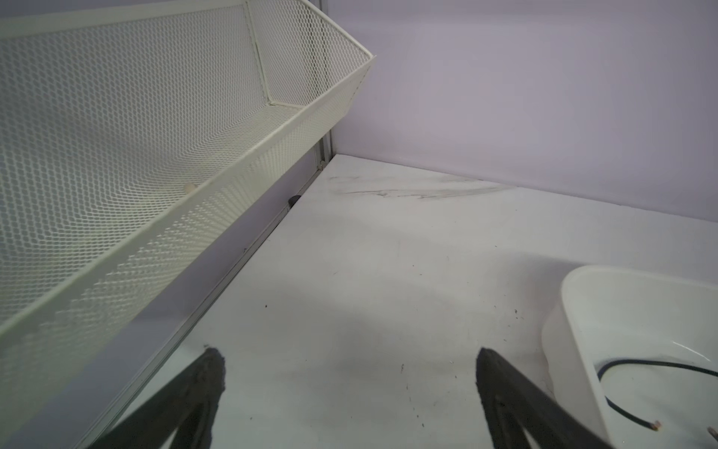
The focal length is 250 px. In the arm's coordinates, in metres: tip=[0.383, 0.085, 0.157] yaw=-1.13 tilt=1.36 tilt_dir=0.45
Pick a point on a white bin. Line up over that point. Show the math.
White bin: at (583, 311)
Going straight down, the gripper lands: below the picture
Gap right in the picture: about 0.205 m
Gap up in the picture: about 0.085 m
Picture right, in the arm's axes = (cos(yaw), sin(yaw)) = (cos(-1.13), sin(-1.13)) = (0.427, -0.904)
Picture up, in the arm's axes = (-sin(yaw), cos(yaw)) = (0.904, 0.427)
Move = gap right * picture right + gap up * picture up = 0.205 * (0.427, -0.904) + 0.085 * (0.904, 0.427) = (0.164, -0.149) m
Goal = tip + move = (0.383, 0.085) + (0.164, -0.149) = (0.547, -0.064) m
Length of the move = sqrt(0.164^2 + (-0.149)^2) = 0.222 m
Already lined up (within 0.02 m)? 0.222 >= 0.02, so no
